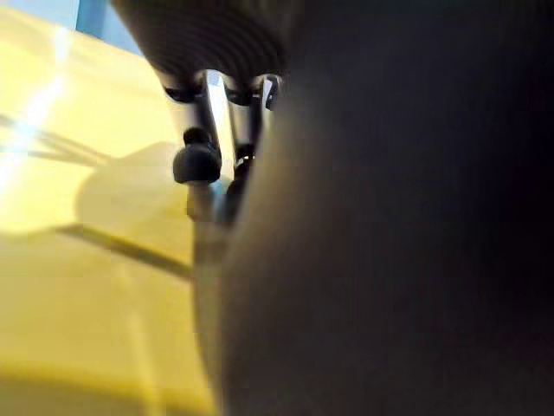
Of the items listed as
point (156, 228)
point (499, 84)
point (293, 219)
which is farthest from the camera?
point (156, 228)

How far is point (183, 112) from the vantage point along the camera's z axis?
0.101 m

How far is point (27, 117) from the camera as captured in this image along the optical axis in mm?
123

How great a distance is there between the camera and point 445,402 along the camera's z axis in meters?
0.042

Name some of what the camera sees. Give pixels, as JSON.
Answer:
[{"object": "yellow board", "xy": [86, 286]}]

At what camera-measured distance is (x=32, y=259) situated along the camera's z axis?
76 millimetres

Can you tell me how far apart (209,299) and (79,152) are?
112mm

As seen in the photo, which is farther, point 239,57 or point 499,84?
point 239,57

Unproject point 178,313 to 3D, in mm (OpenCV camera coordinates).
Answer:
(-35, 30, 90)

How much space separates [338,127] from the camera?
5.1cm

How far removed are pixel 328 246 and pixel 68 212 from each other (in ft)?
0.472

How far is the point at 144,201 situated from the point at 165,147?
0.043 meters

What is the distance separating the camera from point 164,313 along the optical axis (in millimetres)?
97

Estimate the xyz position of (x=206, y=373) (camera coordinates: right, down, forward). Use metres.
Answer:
(-0.020, 0.040, 0.071)

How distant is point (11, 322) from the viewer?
2.37 inches

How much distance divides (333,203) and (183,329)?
0.062 metres

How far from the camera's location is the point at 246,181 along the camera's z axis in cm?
9.2

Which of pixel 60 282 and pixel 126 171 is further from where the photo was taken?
pixel 126 171
